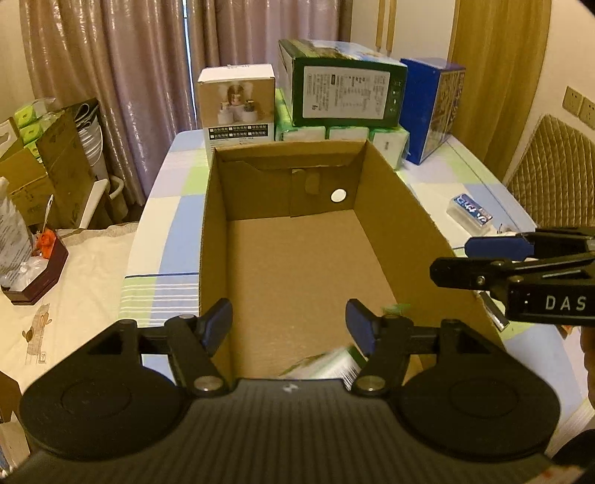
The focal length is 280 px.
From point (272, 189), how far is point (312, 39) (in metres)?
1.26

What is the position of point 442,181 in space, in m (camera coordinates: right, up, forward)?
(0.329, 0.117, 0.528)

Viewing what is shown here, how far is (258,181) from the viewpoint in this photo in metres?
0.38

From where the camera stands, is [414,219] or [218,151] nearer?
[414,219]

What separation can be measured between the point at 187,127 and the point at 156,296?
1330 mm

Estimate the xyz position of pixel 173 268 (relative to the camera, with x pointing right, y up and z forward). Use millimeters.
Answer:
(-162, -45, 360)

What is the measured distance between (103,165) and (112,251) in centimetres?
81.7

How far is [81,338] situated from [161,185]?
454 millimetres

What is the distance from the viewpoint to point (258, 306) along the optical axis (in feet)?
1.06

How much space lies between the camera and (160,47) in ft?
3.39

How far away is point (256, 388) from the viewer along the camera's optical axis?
59 mm

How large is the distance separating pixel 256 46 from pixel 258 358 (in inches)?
55.04

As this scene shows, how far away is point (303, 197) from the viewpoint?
41.1cm

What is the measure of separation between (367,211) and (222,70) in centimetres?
36.5

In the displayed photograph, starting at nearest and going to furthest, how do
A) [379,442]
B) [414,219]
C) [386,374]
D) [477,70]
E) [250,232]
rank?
1. [379,442]
2. [386,374]
3. [414,219]
4. [250,232]
5. [477,70]

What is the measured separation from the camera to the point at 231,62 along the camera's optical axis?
3.924 ft

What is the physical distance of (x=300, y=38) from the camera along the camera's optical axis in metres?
1.18

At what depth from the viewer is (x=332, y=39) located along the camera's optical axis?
1.17 meters

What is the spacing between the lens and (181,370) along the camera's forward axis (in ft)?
0.21

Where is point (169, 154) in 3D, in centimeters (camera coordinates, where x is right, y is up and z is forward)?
(-27.6, 18.5, 57.2)

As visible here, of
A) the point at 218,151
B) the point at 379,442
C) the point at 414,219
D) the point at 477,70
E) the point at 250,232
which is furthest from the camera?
the point at 477,70

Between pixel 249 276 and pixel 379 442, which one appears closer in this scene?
pixel 379 442

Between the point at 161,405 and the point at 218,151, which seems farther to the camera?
the point at 218,151
